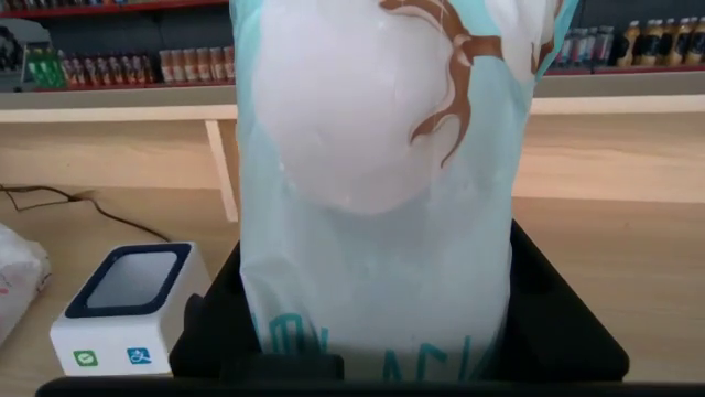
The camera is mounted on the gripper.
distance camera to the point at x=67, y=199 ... 25 inches
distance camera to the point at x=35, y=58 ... 78 inches
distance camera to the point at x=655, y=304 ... 14 inches
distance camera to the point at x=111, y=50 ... 89 inches
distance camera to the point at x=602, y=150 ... 19 inches
